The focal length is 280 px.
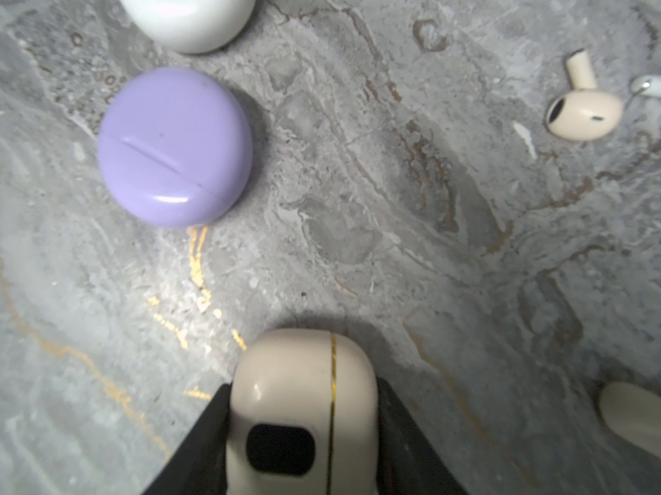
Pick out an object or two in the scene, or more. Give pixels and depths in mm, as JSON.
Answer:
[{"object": "cream rounded plastic charging case", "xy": [296, 372], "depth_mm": 76}, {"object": "lavender glossy oval case", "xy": [174, 147], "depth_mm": 78}]

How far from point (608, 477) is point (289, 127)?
16.0 centimetres

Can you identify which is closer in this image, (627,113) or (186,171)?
(186,171)

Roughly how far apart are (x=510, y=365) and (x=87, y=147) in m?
0.173

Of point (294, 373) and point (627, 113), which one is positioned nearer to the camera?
point (294, 373)

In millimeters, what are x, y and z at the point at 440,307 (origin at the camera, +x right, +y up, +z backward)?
(38, -20, -105)

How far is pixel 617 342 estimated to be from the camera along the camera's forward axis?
110 mm

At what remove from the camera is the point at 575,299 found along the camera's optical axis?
10.9cm

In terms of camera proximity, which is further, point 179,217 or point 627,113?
point 627,113

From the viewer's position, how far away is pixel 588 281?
4.32 inches

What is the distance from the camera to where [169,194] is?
77 mm

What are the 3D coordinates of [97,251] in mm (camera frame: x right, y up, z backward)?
(-87, -1, -95)

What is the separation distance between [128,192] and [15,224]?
2.39 inches

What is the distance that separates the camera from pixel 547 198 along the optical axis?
0.110m

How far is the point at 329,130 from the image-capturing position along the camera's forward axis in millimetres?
104

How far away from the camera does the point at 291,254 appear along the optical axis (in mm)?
101

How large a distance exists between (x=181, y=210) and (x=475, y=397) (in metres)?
0.116

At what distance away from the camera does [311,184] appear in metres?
0.102
